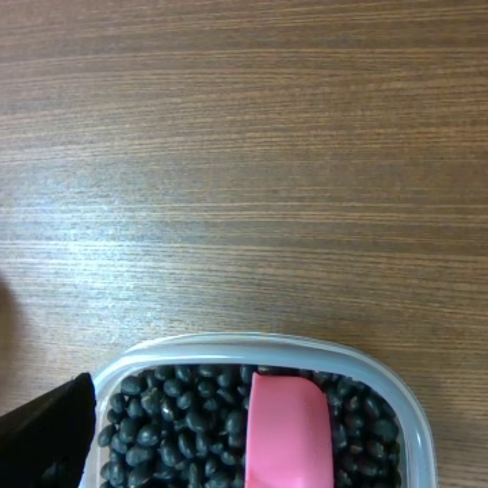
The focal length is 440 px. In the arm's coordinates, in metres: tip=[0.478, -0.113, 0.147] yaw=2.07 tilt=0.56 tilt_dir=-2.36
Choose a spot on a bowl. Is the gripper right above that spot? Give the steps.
Bowl: pixel (248, 347)
Going straight down, the gripper lands at: (346, 350)
Offset right in the picture ≈ -0.043 m
Offset up in the picture ≈ 0.000 m
Picture right, in the arm's axes = (cos(yaw), sin(yaw)) = (cos(2.07), sin(2.07)) = (-0.479, 0.878)
Picture up, in the arm's axes = (-sin(yaw), cos(yaw)) = (-0.878, -0.479)
Move = offset right * picture right + offset up * picture up = -0.043 * (-0.479, 0.878) + 0.000 * (-0.878, -0.479) = (0.021, -0.038) m
New position = tip + move = (0.478, -0.113) + (0.021, -0.038) = (0.499, -0.151) m
Length of the move = sqrt(0.021^2 + (-0.038)^2) = 0.043 m
Lined up (within 0.02 m)? 0.043 >= 0.02, so no
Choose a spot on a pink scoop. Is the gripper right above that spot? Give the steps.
Pink scoop: pixel (290, 461)
Going straight down, the gripper lands at: (346, 350)
Offset right in the picture ≈ -0.023 m
Offset up in the picture ≈ -0.043 m
Picture right, in the arm's axes = (cos(yaw), sin(yaw)) = (cos(2.07), sin(2.07)) = (-0.479, 0.878)
Picture up, in the arm's axes = (-sin(yaw), cos(yaw)) = (-0.878, -0.479)
Move = offset right * picture right + offset up * picture up = -0.023 * (-0.479, 0.878) + (-0.043) * (-0.878, -0.479) = (0.049, 0.000) m
New position = tip + move = (0.478, -0.113) + (0.049, 0.000) = (0.527, -0.113) m
Length of the move = sqrt(0.049^2 + 0.000^2) = 0.049 m
Lined up (within 0.02 m)? 0.049 >= 0.02, so no
